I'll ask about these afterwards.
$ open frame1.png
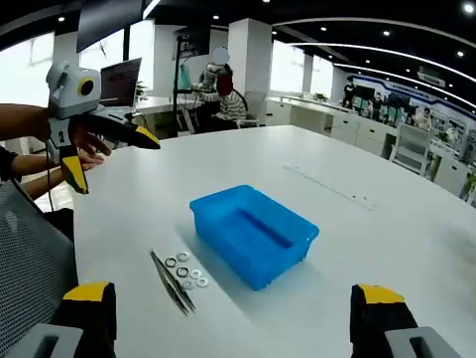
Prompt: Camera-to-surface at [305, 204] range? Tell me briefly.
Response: The surface at [305, 204] sits 0.44 m from the camera.

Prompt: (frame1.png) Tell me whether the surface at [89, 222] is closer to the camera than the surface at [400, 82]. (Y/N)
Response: Y

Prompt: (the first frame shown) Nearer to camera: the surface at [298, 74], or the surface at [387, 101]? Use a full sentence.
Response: Measured from the camera, the closer of the surface at [298, 74] and the surface at [387, 101] is the surface at [387, 101].

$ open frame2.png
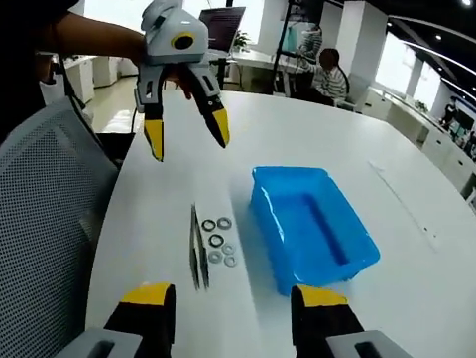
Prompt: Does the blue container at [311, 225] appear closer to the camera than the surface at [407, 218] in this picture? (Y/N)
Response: Y

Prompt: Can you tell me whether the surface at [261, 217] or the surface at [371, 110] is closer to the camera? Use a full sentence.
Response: Of the surface at [261, 217] and the surface at [371, 110], nearest the camera position is the surface at [261, 217].

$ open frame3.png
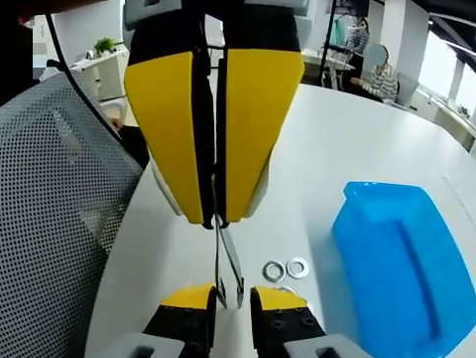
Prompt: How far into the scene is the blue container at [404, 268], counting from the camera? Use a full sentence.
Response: In camera coordinates, the blue container at [404, 268] has a depth of 0.15 m.

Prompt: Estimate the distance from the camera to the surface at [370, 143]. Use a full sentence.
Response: The estimated depth of the surface at [370, 143] from the camera is 0.35 m.

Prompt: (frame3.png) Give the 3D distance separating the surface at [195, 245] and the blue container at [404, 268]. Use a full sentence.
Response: A straight line from the surface at [195, 245] to the blue container at [404, 268] would be 0.21 m long.

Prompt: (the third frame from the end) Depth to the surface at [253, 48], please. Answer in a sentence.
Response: The distance from the camera to the surface at [253, 48] comes out to 3.84 m.

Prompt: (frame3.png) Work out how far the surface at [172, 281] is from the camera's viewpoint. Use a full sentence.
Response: The estimated depth of the surface at [172, 281] from the camera is 0.14 m.

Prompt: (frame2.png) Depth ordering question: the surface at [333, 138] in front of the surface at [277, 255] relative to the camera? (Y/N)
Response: N

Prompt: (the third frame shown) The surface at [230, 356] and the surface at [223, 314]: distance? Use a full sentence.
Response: From the surface at [230, 356] to the surface at [223, 314] it is 0.03 m.

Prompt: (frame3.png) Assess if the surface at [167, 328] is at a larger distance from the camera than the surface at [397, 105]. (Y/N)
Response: N

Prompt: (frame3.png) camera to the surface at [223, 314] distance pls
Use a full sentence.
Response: The surface at [223, 314] appears at a camera distance of 0.13 m.

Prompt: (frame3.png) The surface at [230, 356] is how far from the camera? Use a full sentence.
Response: Measured from the camera, the surface at [230, 356] is 0.10 m away.

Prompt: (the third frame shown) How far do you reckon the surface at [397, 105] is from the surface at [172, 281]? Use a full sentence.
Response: As the crow flies, the surface at [397, 105] to the surface at [172, 281] is 2.37 m.

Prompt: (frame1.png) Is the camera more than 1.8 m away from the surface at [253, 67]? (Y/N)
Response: Y

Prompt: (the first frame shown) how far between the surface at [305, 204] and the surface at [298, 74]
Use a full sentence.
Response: The surface at [298, 74] lies at a distance from the surface at [305, 204] of about 5.89 m.

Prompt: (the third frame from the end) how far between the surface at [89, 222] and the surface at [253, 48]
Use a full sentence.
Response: The actual distance between the surface at [89, 222] and the surface at [253, 48] is close to 4.58 m.

